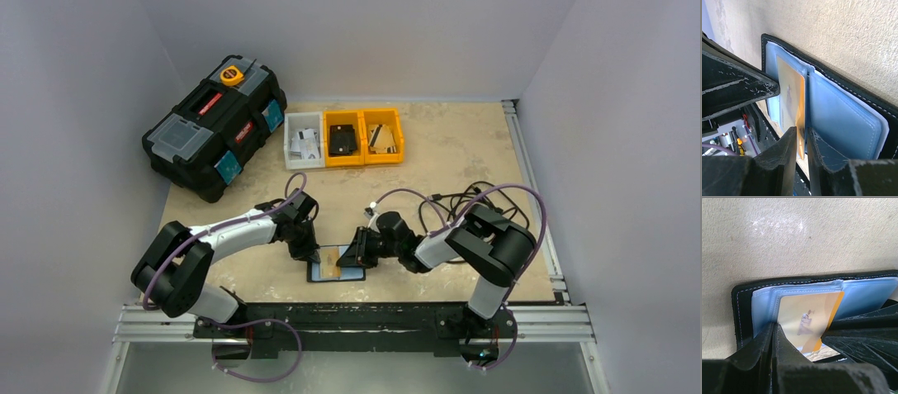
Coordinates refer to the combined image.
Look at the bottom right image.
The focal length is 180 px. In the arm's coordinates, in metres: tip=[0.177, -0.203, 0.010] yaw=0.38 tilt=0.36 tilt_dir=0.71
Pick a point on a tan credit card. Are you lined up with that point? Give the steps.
Tan credit card: at (807, 312)
Where the gripper would land: (770, 319)
Offset right in the image ≈ 0.029 m
Offset up in the image ≈ 0.009 m
Image right, in the arm's axes = (cos(yaw), sin(yaw)) = (cos(0.38), sin(0.38)) = (0.929, 0.371)
Image up, in the arm's axes = (-sin(yaw), cos(yaw)) = (-0.371, 0.929)
Move = offset right × image right + offset up × image up = 0.029 × (0.929, 0.371) + 0.009 × (-0.371, 0.929) = (0.024, 0.019) m
Target = tip + move = (0.177, -0.203) + (0.024, 0.019) = (0.201, -0.184) m
Length of the move = √(0.024² + 0.019²) = 0.031 m
Lined up (within 0.02 m)? 0.031 ≥ 0.02, so no
